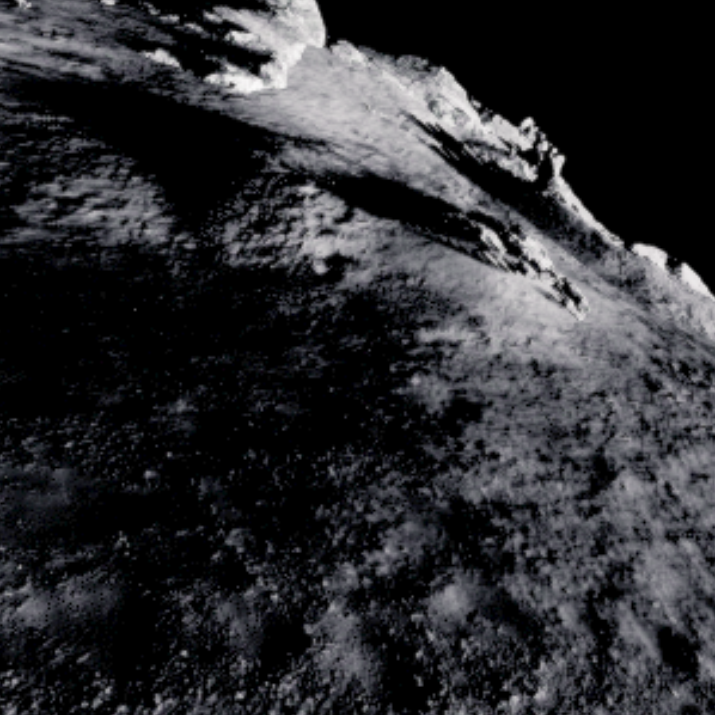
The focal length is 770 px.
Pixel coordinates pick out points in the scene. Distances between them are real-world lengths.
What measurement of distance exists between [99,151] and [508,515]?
17410 millimetres

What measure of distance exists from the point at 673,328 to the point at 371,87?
40.3 metres

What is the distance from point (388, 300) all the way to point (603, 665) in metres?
13.5

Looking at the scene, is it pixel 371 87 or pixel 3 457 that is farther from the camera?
pixel 371 87

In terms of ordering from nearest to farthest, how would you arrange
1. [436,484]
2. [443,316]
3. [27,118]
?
1. [436,484]
2. [443,316]
3. [27,118]

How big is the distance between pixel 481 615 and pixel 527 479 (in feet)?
15.9

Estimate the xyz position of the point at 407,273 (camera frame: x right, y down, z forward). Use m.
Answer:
(1.57, -2.66, 23.14)

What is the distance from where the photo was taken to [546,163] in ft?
219

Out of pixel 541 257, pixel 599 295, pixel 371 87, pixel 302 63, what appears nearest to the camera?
pixel 541 257

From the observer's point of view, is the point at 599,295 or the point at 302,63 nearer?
the point at 599,295

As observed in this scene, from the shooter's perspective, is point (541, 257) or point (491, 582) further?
point (541, 257)

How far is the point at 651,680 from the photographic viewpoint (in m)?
8.38

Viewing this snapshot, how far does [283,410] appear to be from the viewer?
37.9 ft

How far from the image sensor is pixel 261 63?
49.3 meters

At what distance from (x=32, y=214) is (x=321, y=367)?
774 cm

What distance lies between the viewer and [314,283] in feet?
65.6

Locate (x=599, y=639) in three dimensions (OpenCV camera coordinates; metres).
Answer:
(2.63, 2.94, 8.75)

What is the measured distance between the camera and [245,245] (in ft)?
66.4

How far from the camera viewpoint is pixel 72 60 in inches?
1399

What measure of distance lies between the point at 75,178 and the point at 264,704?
55.6 ft

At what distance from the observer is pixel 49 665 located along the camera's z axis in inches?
215

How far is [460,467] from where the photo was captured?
12.1 m

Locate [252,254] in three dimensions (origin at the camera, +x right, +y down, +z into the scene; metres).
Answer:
(-2.71, -2.80, 20.03)
